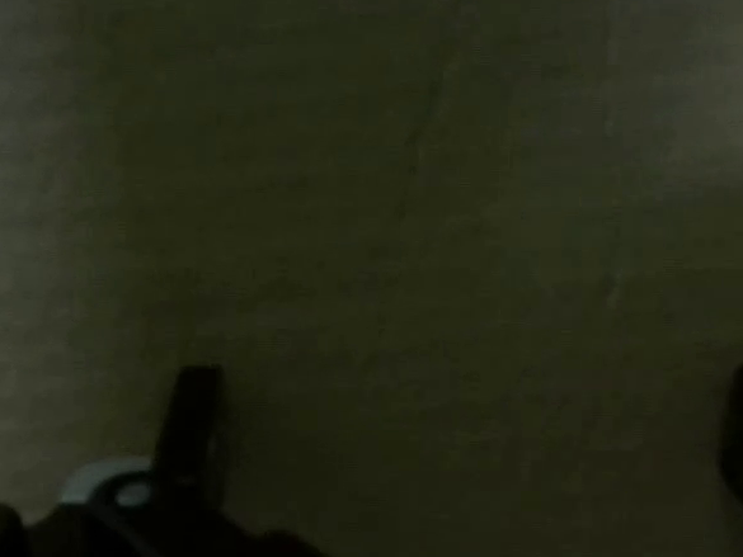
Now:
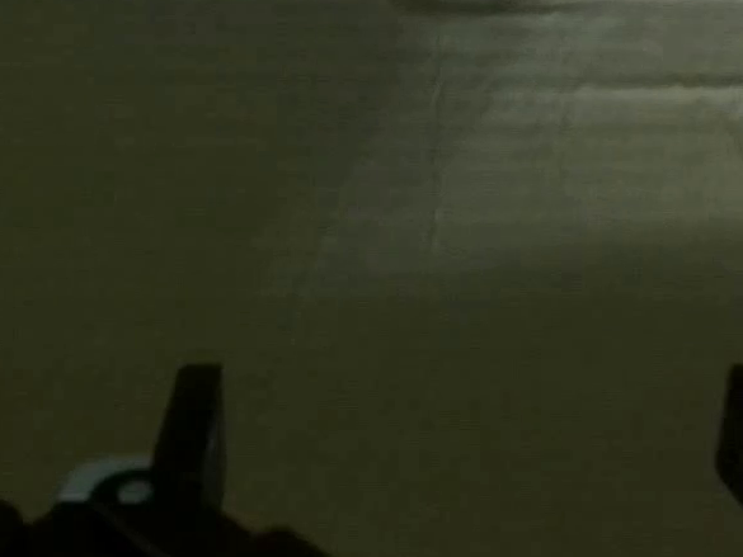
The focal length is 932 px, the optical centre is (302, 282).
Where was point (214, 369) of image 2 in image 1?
on the gripper
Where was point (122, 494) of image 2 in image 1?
on the gripper
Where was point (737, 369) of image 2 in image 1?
on the gripper
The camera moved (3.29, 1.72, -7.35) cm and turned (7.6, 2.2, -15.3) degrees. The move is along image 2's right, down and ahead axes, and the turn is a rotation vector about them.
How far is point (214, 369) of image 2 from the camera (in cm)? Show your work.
Match in image 1: it moves with the camera, so can't triangulate
Depth ≈ 15.6 cm
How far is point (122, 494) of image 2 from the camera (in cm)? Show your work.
Match in image 1: it moves with the camera, so can't triangulate
Depth ≈ 11.5 cm
